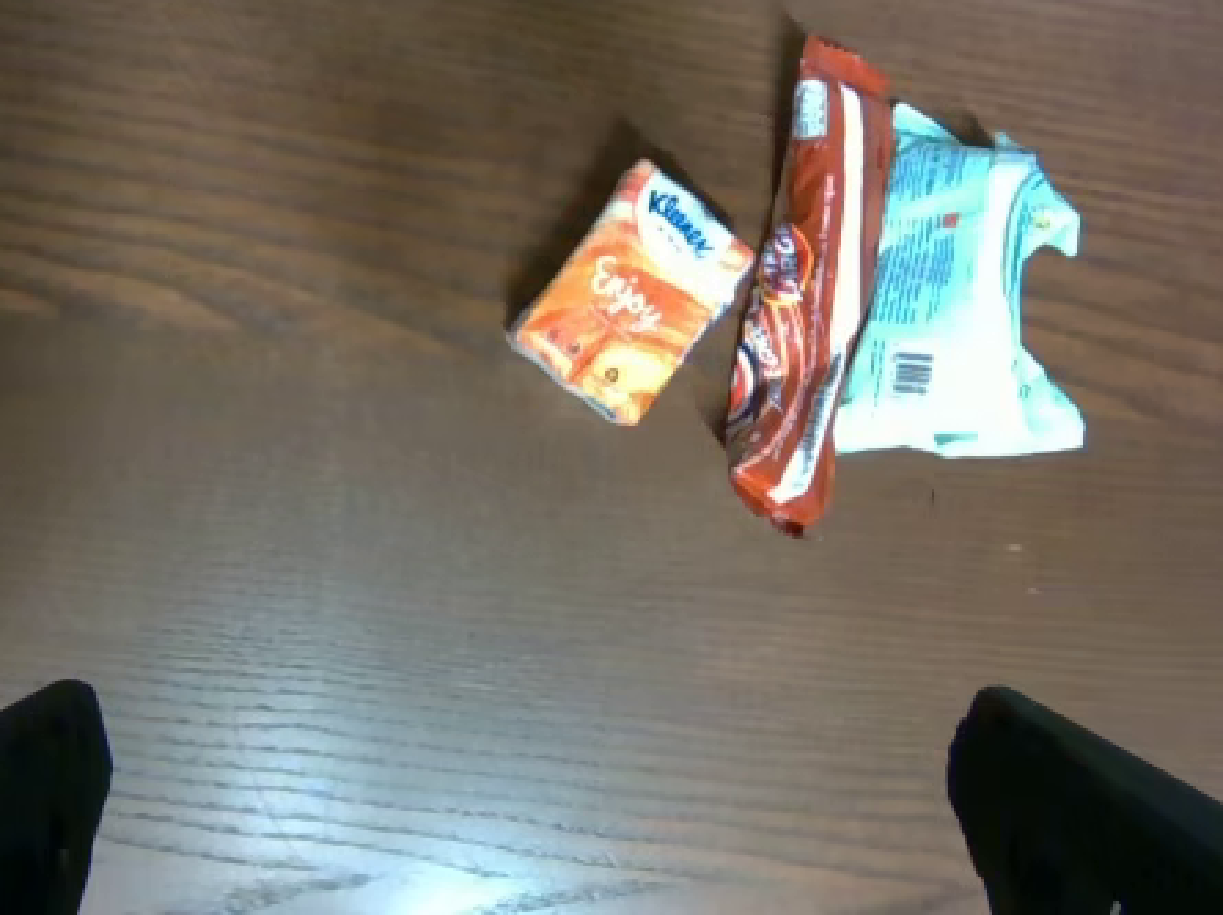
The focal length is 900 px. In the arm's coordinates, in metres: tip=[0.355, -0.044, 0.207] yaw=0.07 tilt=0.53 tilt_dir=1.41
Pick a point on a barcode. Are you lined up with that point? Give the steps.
Barcode: at (911, 380)
Where the gripper would land: (435, 555)
Gap right in the picture ≈ 0.156 m
Gap up in the picture ≈ 0.061 m
Picture right, in the arm's axes = (cos(yaw), sin(yaw)) = (cos(0.07), sin(0.07)) = (0.998, 0.070)
Picture up, in the arm's axes = (-sin(yaw), cos(yaw)) = (-0.070, 0.998)
Move = gap right × picture right + gap up × picture up = 0.156 × (0.998, 0.070) + 0.061 × (-0.070, 0.998) = (0.151, 0.072) m
New position = tip + move = (0.355, -0.044) + (0.151, 0.072) = (0.506, 0.028) m
Distance to move = √(0.151² + 0.072²) = 0.167 m
Lined up (within 0.02 m)? 0.167 ≥ 0.02, so no
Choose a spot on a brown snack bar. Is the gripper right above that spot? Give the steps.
Brown snack bar: at (820, 254)
Where the gripper would land: (435, 555)
Gap right in the picture ≈ 0.124 m
Gap up in the picture ≈ 0.103 m
Picture right, in the arm's axes = (cos(yaw), sin(yaw)) = (cos(0.07), sin(0.07)) = (0.998, 0.070)
Picture up, in the arm's axes = (-sin(yaw), cos(yaw)) = (-0.070, 0.998)
Move = gap right × picture right + gap up × picture up = 0.124 × (0.998, 0.070) + 0.103 × (-0.070, 0.998) = (0.117, 0.111) m
New position = tip + move = (0.355, -0.044) + (0.117, 0.111) = (0.472, 0.067) m
Distance to move = √(0.117² + 0.111²) = 0.161 m
Lined up (within 0.02 m)? 0.161 ≥ 0.02, so no
